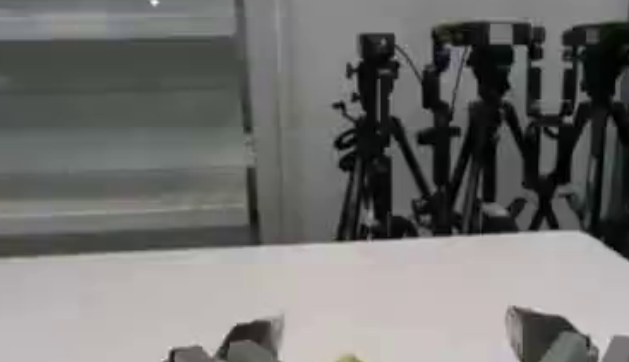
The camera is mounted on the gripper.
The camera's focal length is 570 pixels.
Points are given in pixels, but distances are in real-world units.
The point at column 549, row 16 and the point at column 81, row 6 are 127 centimetres apart.
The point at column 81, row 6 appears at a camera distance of 149 centimetres.
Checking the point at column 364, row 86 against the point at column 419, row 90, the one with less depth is the point at column 364, row 86.
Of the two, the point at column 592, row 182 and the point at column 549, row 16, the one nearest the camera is the point at column 592, row 182.
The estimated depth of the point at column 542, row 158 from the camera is 140 centimetres.
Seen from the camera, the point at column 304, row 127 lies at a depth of 166 centimetres.
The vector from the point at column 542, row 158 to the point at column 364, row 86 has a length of 53 centimetres.
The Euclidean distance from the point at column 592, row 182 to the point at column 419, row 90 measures 59 centimetres.
